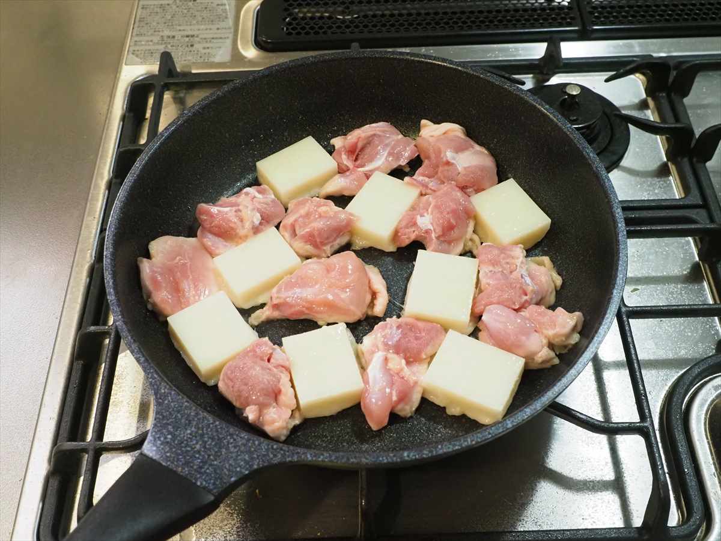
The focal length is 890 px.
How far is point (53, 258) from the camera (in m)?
0.544
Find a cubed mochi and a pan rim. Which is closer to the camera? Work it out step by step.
Cubed mochi: at (472, 378), depth ~ 45.3 cm
Pan rim: at (392, 454), depth ~ 39.4 cm
Depths: 39.4 < 45.3
Answer: pan rim
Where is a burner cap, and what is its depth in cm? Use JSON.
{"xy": [589, 118], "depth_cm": 54.7}
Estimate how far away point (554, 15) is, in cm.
62.0
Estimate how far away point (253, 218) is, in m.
0.520
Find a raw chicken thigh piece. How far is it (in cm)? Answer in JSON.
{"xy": [327, 292], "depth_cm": 49.0}
